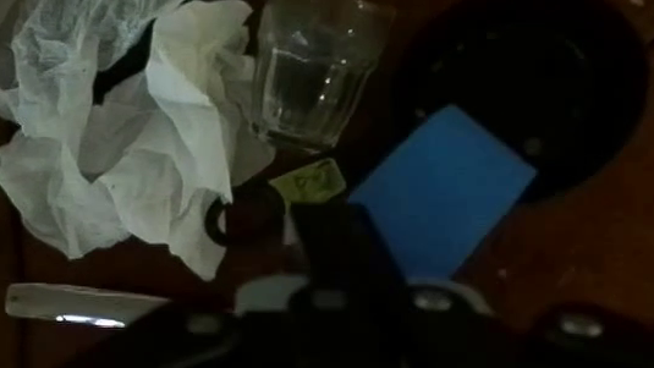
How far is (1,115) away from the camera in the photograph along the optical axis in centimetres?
38.0

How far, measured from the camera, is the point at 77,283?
0.393 metres

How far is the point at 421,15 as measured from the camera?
1.271ft

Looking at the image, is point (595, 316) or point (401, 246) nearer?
point (595, 316)

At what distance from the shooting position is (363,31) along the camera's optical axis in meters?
0.350

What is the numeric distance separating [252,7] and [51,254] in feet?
0.468

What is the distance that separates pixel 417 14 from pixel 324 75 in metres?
0.057

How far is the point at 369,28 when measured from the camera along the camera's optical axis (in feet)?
1.150

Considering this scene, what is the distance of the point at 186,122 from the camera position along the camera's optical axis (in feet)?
1.169

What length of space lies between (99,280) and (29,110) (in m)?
0.084

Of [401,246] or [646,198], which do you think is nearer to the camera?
[401,246]

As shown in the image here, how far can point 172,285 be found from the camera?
15.30 inches

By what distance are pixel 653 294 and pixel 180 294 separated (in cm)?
18.9

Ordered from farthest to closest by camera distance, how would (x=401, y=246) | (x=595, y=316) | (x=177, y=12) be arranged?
1. (x=177, y=12)
2. (x=401, y=246)
3. (x=595, y=316)

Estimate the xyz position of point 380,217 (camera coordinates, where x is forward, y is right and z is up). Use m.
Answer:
(0.173, 0.009, -0.006)

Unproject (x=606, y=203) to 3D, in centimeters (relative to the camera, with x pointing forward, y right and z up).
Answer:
(38.4, 10.8, -0.8)

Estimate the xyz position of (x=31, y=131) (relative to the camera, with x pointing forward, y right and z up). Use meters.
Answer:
(0.363, -0.124, 0.022)

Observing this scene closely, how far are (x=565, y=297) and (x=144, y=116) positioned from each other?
0.609ft

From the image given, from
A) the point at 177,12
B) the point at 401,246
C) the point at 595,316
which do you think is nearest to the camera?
the point at 595,316

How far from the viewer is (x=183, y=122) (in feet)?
1.170

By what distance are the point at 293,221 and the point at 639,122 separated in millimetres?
228

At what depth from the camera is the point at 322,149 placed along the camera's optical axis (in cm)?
36.1
